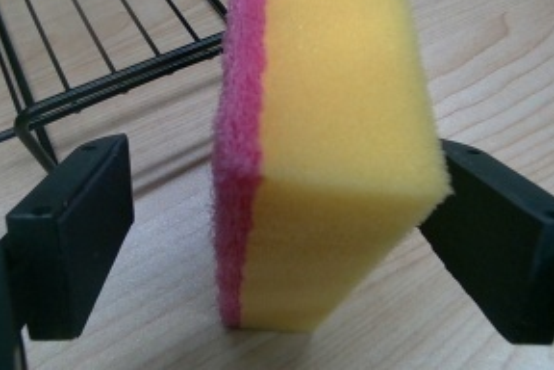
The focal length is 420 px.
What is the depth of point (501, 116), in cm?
19.4
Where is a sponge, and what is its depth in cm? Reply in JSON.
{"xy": [329, 172], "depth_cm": 5.1}
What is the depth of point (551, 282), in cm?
6.8
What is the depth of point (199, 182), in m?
0.171
